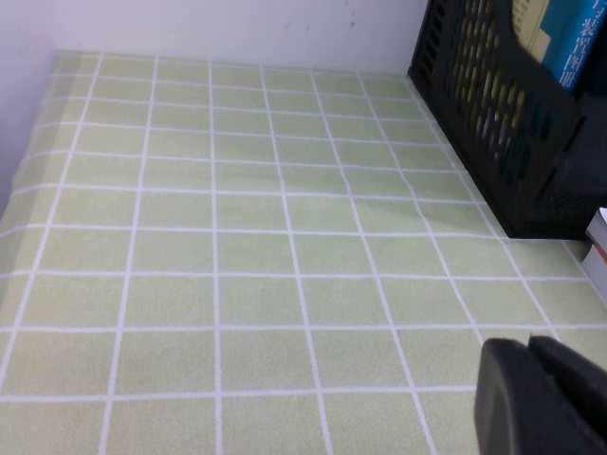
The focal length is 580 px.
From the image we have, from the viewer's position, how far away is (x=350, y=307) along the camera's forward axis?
12.65 inches

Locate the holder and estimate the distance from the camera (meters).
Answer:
(493, 114), 0.421 meters

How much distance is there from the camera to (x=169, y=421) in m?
0.253

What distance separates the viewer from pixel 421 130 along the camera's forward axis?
0.493 metres

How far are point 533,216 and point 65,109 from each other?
13.47 inches

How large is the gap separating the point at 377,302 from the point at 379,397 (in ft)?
0.207

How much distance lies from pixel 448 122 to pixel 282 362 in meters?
0.289

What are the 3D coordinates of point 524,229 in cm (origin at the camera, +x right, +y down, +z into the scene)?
(14.6, -0.2, 38.7)

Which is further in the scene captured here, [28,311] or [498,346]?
[28,311]

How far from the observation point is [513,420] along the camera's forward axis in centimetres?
8.7

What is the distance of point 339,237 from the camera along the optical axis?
36.7 centimetres

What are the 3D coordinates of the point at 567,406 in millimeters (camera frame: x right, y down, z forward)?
(39, 26, 87)

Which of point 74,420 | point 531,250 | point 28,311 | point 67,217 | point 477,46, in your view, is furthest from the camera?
point 477,46

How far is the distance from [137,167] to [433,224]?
0.673ft

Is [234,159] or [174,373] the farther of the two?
[234,159]

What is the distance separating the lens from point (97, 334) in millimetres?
283

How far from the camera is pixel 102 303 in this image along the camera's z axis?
0.298 m

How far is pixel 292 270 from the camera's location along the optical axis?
338 mm
